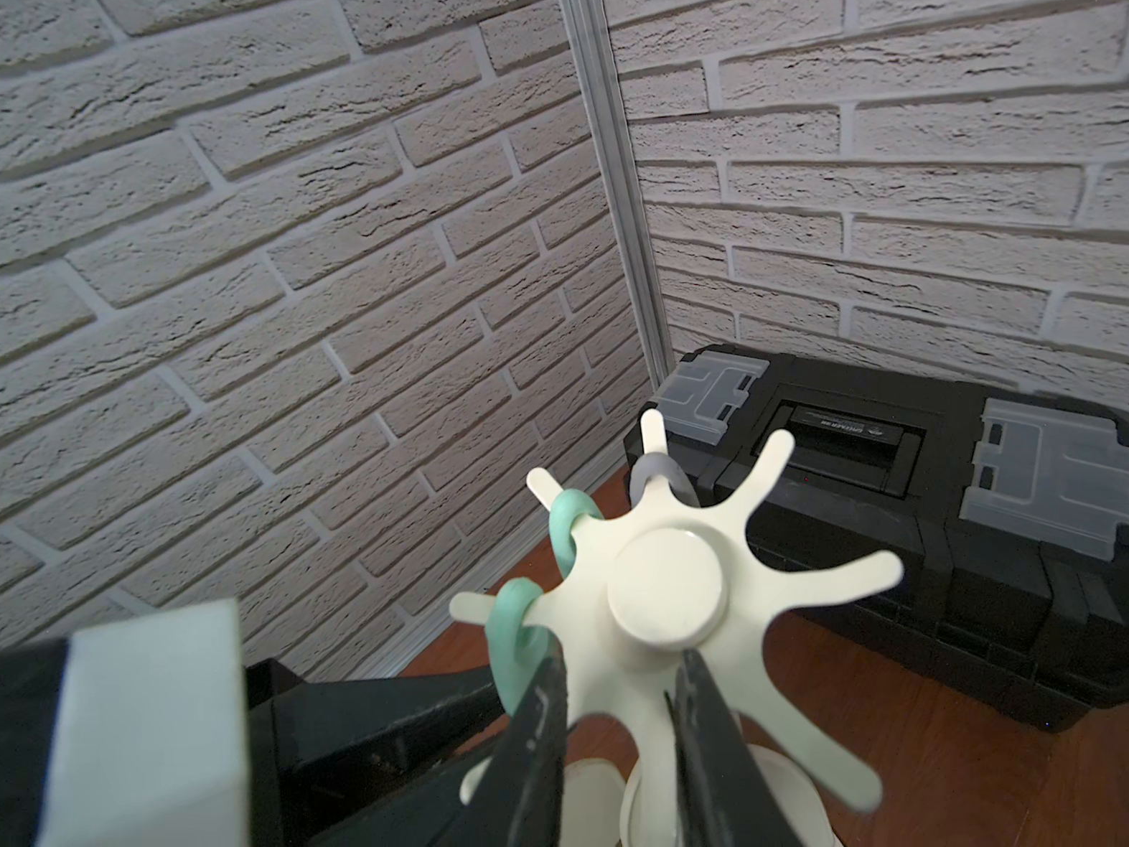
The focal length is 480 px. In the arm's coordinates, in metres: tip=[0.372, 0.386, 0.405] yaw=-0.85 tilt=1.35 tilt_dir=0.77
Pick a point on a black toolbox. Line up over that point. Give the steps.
Black toolbox: pixel (999, 483)
Spot straight below the gripper: (641, 713)
Offset right in the picture ≈ 0.227 m
Offset up in the picture ≈ 0.201 m
Picture right, in the arm's axes = (cos(yaw), sin(yaw)) = (cos(-0.85), sin(-0.85)) = (0.660, -0.751)
Picture up, in the arm's axes = (-sin(yaw), cos(yaw)) = (0.751, 0.660)
Move = offset right · picture right + offset up · picture up = 0.227 · (0.660, -0.751) + 0.201 · (0.751, 0.660) = (0.301, -0.038) m
Goal = tip + move = (0.372, 0.386) + (0.301, -0.038) = (0.673, 0.348) m
Distance to move = √(0.301² + (-0.038)²) = 0.303 m
Already lined up (within 0.02 m)? 0.303 ≥ 0.02, so no
